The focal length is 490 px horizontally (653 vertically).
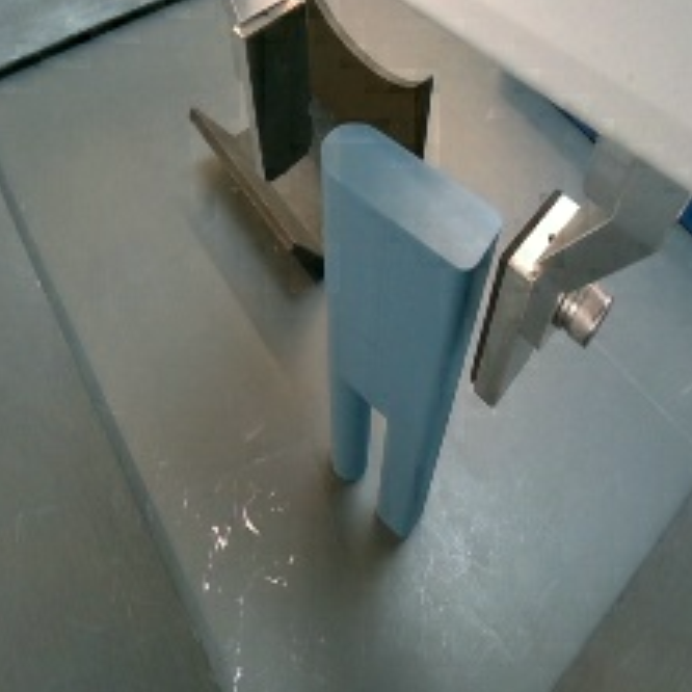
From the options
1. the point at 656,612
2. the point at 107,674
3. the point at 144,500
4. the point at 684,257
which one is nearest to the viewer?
the point at 107,674

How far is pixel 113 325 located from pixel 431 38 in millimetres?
324

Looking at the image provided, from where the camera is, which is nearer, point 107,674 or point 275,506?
point 107,674

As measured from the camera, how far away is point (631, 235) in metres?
0.084

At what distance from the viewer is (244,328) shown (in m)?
0.297

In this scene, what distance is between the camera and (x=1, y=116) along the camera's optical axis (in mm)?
383

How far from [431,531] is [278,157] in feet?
0.523

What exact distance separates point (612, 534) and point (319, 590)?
5.86 inches

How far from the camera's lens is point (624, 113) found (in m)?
0.066

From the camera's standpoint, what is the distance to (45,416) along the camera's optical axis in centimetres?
23.8

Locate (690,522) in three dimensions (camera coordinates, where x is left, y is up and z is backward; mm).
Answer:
(-169, -65, -234)

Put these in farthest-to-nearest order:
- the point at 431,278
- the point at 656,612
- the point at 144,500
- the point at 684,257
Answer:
the point at 684,257
the point at 144,500
the point at 656,612
the point at 431,278

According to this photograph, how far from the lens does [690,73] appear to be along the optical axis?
0.060 meters

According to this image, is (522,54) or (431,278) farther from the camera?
(431,278)

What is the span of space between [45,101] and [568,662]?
0.462 metres

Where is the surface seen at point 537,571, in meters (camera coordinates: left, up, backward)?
(-0.094, -0.083, -0.235)

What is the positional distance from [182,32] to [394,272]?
0.391 meters

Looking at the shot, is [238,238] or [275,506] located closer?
[275,506]

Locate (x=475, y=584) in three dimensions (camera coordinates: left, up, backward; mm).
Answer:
(-62, -86, -233)

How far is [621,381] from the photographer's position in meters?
0.280

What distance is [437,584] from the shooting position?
0.233m

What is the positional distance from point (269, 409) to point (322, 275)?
0.077 metres

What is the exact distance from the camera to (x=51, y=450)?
0.228 metres
